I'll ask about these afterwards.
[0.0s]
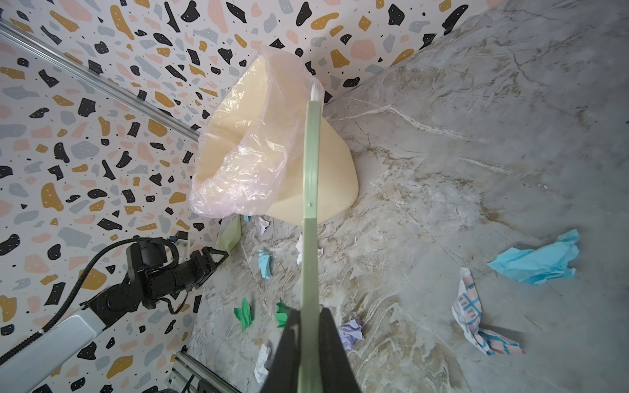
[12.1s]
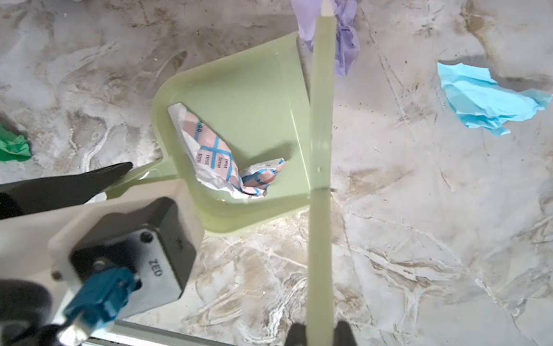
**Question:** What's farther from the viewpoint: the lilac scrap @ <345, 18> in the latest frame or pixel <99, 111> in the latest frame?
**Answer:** Pixel <99, 111> in the latest frame.

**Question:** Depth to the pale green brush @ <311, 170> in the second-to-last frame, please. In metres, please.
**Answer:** 0.118 m.

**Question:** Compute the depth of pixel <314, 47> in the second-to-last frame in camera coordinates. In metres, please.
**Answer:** 0.554 m.

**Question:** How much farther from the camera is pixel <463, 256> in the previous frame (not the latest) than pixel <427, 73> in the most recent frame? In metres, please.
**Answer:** 0.068 m.

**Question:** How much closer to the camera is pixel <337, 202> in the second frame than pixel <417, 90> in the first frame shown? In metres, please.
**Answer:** 0.174 m.

